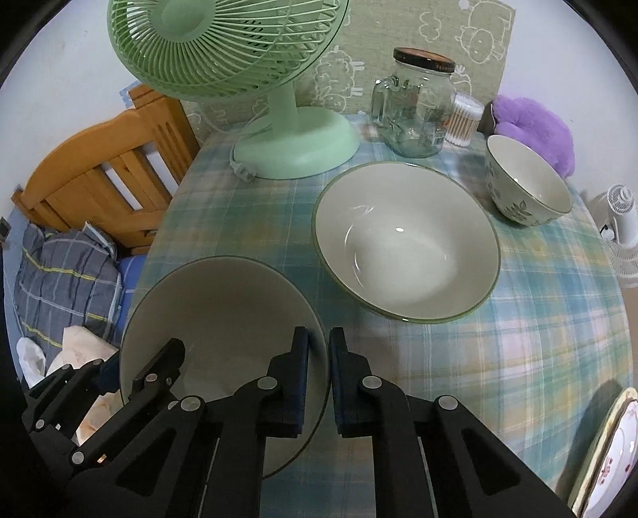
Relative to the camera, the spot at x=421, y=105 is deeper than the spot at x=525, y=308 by four centimetres.
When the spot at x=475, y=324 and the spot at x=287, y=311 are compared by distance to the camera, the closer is the spot at x=287, y=311.
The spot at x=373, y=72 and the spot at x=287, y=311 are thirty-seven centimetres apart.
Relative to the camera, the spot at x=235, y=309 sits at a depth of fifteen centimetres.
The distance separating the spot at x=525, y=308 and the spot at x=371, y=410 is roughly twenty-one centimetres.
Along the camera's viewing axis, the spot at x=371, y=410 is seven centimetres out.
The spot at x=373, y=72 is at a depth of twenty-eight centimetres.
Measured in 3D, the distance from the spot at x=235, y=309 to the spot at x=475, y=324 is nineteen centimetres.
